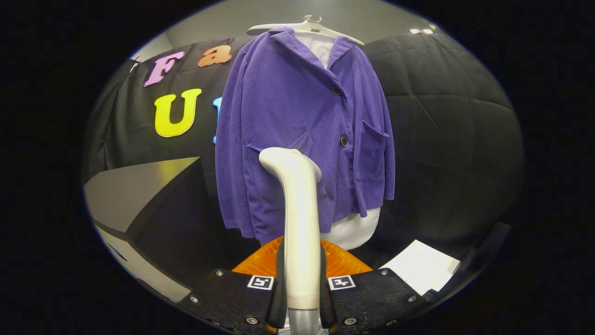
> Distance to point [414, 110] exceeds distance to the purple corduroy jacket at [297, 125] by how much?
Around 23.7 cm deeper.
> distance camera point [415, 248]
Point [415, 248] sits about 46.7 cm away.
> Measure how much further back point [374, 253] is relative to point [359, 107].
44.0 cm, approximately.
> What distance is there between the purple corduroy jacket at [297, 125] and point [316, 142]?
Just about 5.0 cm.
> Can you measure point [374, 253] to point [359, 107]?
approx 89.1 cm
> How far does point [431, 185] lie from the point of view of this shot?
The camera is 49.0 cm from point [431, 185].
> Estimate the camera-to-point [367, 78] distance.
About 27.8 cm from the camera.
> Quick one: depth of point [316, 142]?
27.8 cm.
